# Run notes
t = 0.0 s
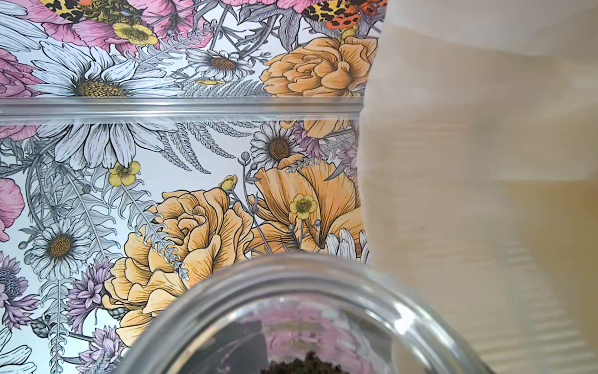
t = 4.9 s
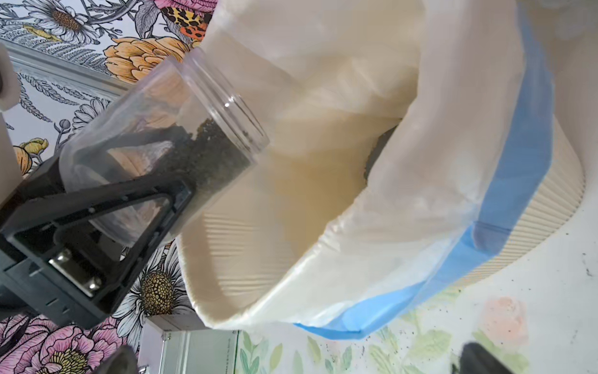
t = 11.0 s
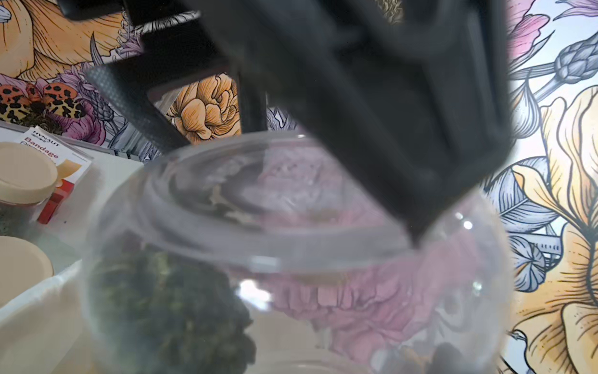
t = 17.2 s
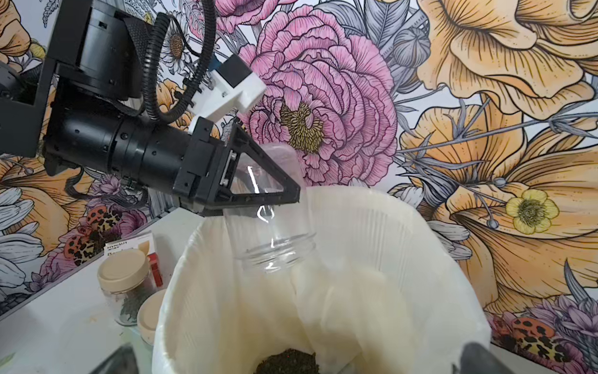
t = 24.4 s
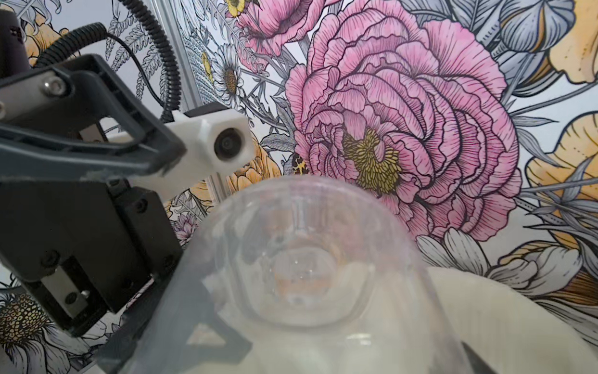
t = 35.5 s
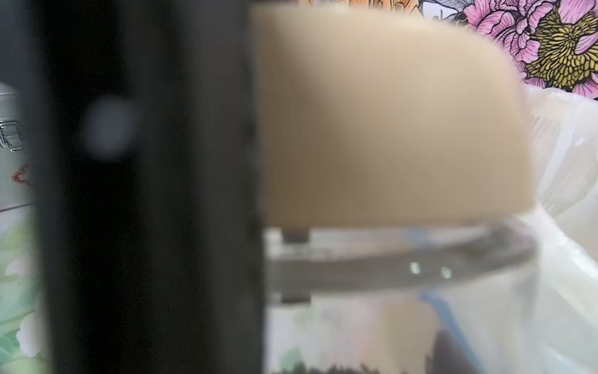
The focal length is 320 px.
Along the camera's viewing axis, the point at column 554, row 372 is fourteen centimetres out.
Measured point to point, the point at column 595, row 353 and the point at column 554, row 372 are two centimetres apart.
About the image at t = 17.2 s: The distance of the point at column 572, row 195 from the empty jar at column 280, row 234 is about thirty-nine centimetres.
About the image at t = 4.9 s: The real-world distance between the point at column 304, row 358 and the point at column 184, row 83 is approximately forty-eight centimetres.
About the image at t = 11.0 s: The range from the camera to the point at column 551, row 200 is thirty-three centimetres.
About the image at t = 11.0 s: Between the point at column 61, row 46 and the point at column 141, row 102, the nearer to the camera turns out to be the point at column 141, row 102.
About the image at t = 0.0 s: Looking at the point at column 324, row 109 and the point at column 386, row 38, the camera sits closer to the point at column 386, row 38.
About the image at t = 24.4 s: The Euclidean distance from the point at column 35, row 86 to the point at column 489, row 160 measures thirty-six centimetres.
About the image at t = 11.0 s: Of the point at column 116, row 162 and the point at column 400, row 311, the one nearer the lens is the point at column 400, row 311.
